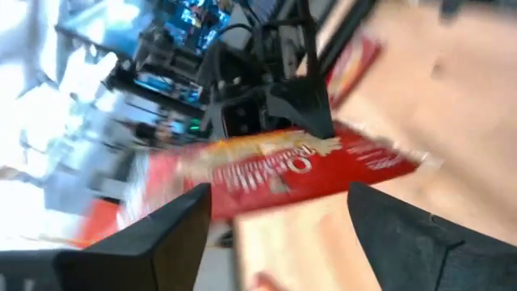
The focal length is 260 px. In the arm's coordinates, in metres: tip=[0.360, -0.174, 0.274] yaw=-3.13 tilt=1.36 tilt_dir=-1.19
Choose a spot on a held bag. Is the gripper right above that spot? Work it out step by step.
Held bag: at (283, 170)
Spot straight below the gripper: right of the picture
Offset right in the picture ≈ -0.030 m
Offset up in the picture ≈ 0.045 m
Picture right, in the arm's axes = (cos(yaw), sin(yaw)) = (cos(-3.13), sin(-3.13)) = (-1.000, -0.012)
Picture up, in the arm's axes = (-sin(yaw), cos(yaw)) = (0.012, -1.000)
Move = offset right · picture right + offset up · picture up = -0.030 · (-1.000, -0.012) + 0.045 · (0.012, -1.000) = (0.031, -0.045) m
New position = tip + move = (0.360, -0.174) + (0.031, -0.045) = (0.391, -0.219) m
Length of the move = √(0.031² + (-0.045)²) = 0.055 m
Lined up (within 0.02 m)? 0.055 ≥ 0.02, so no
